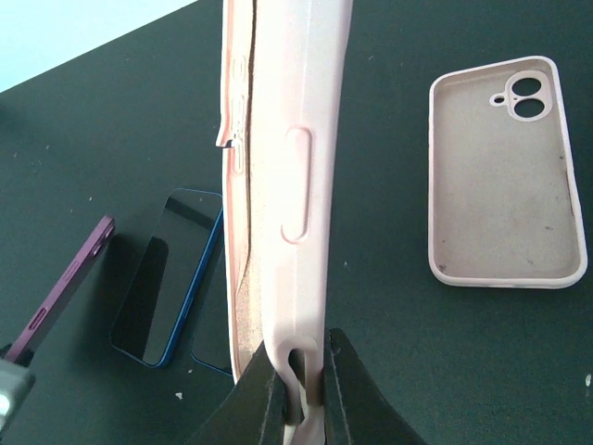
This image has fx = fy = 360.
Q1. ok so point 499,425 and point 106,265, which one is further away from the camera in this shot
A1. Point 106,265.

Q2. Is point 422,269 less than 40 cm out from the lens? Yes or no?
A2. Yes.

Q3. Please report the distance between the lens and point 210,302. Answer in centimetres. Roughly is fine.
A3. Roughly 27 cm.

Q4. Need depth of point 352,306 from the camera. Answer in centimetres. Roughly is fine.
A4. Roughly 23 cm.

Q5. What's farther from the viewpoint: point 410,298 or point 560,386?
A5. Point 410,298.

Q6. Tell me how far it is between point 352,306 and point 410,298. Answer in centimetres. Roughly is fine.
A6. Roughly 4 cm.

